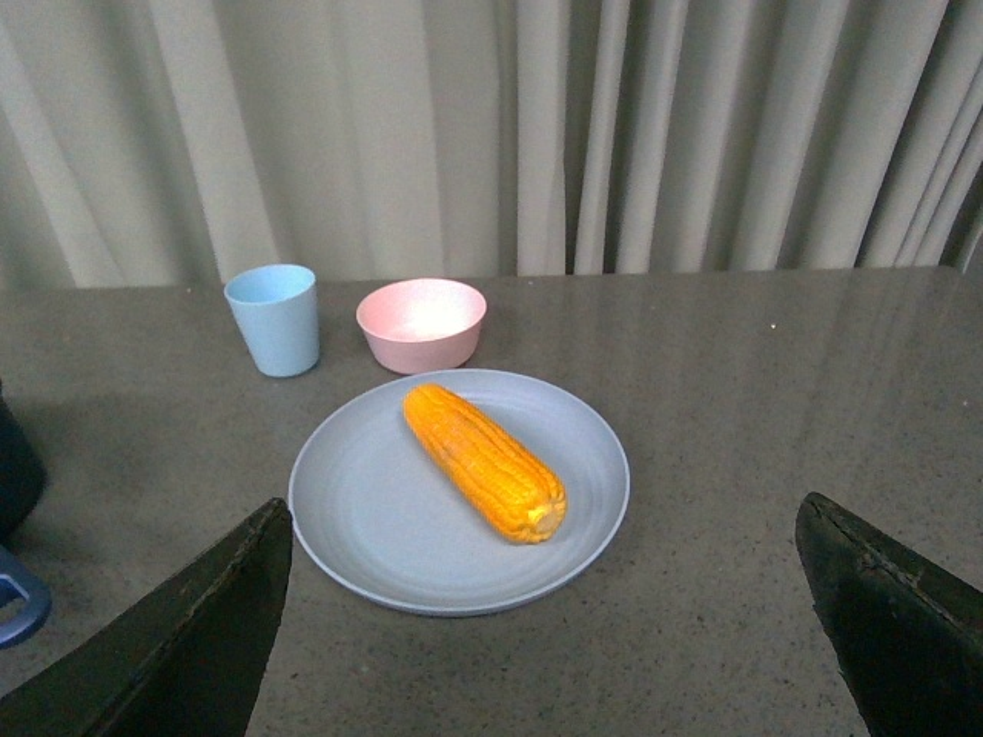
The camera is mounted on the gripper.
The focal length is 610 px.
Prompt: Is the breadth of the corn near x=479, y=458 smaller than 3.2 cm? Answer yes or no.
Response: No.

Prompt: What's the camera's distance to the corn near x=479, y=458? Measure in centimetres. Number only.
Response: 39.2

